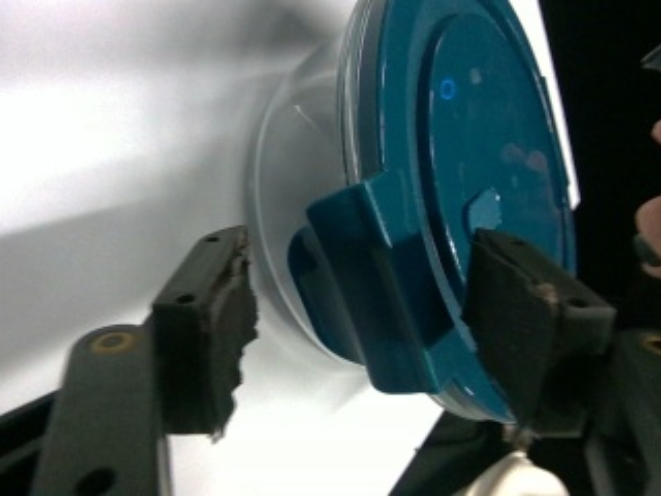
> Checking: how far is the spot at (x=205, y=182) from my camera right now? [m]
0.140
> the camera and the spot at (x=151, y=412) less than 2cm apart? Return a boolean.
False
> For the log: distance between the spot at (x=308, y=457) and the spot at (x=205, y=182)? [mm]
102
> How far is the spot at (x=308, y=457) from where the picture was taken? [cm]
15.9
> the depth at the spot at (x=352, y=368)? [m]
0.182
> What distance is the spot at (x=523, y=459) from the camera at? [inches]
12.1
